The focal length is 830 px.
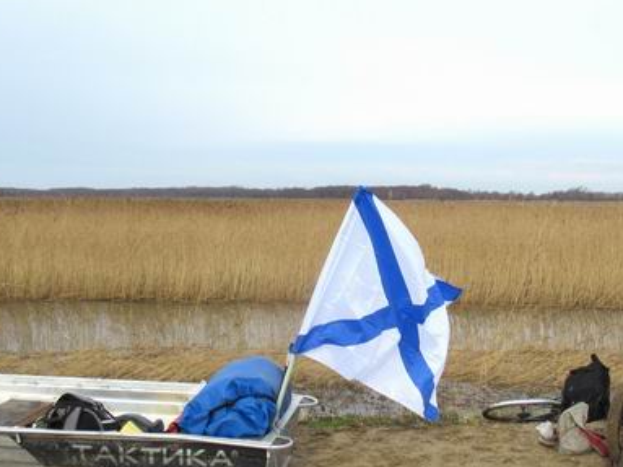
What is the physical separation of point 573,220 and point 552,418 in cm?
918

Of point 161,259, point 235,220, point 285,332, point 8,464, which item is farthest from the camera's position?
point 235,220

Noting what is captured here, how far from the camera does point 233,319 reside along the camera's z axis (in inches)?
469

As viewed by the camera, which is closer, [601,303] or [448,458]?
[448,458]

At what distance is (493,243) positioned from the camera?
43.3 feet

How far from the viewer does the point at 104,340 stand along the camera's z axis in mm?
11013

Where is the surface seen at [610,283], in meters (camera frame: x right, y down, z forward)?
(4.45, 0.74, 12.02)

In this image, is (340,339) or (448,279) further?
(448,279)

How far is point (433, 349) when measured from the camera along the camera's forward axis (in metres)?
4.90

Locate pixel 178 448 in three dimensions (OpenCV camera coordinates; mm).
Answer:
(-701, 1135, 4387)

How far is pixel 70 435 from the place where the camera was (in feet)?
14.6

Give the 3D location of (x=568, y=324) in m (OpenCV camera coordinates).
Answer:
(3.59, 1.27, 11.30)

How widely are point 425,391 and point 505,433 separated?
1.52m

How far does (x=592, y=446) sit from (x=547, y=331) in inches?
229

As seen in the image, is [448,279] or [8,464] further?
[448,279]

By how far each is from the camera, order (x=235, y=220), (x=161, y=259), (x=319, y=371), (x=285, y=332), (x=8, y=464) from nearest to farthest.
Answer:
(x=8, y=464), (x=319, y=371), (x=285, y=332), (x=161, y=259), (x=235, y=220)

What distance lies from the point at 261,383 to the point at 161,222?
445 inches

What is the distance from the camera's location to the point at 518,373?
835 cm

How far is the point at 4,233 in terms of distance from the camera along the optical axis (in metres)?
14.0

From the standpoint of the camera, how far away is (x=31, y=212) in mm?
16897

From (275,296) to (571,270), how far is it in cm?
450

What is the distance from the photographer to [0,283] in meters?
13.1

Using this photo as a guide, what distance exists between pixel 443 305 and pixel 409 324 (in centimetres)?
30
